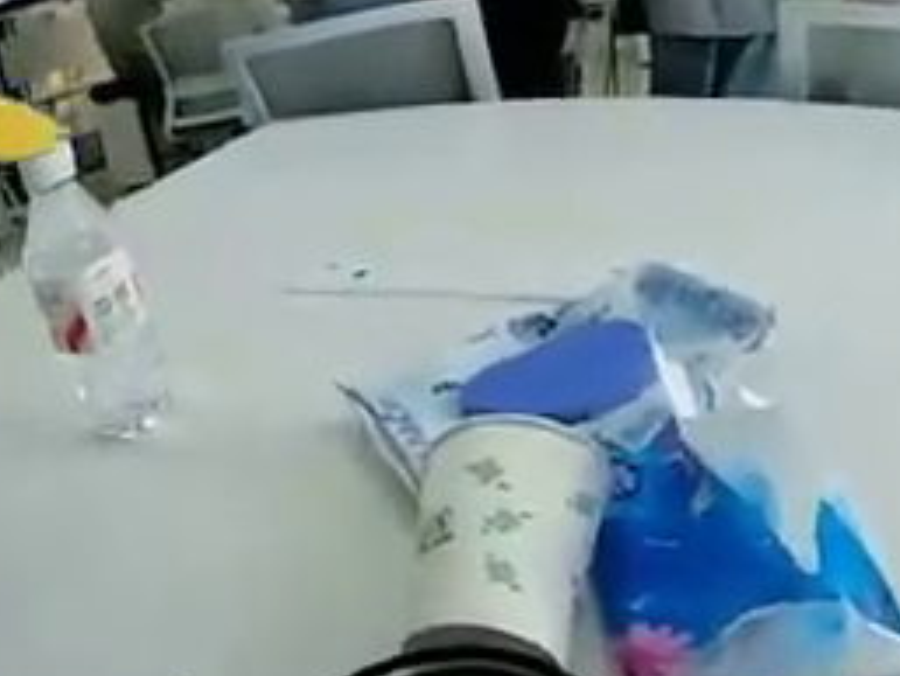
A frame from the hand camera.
required jaw opening for the white paper cup at (513, 481) = 0.058 m
Euclidean distance the bottle at (78, 267) to the white paper cup at (513, 481) = 0.270 m
the white paper cup at (513, 481) range from camera = 0.249 m
